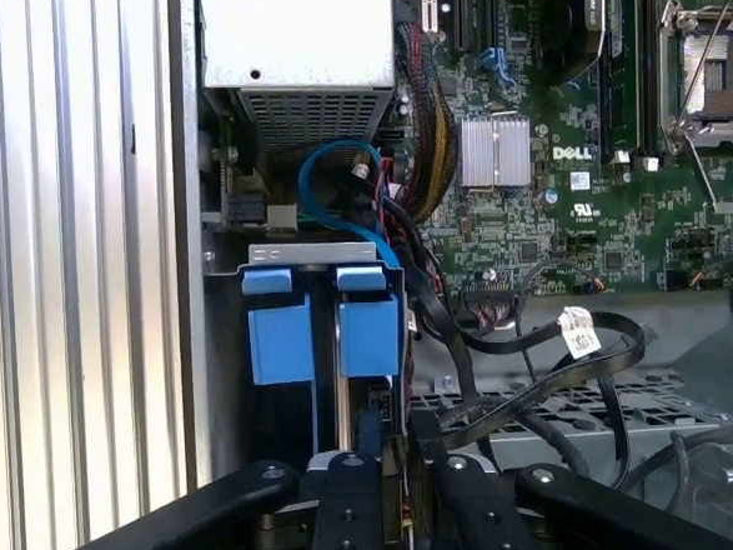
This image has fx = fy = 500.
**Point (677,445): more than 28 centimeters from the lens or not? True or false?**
false

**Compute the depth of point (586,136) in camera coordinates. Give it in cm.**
around 32.2 centimeters

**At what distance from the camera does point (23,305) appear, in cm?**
around 30.9 centimeters

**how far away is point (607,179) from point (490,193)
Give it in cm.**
around 8.0 centimeters

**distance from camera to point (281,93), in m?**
around 0.163 meters

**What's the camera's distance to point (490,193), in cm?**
around 31.6 centimeters

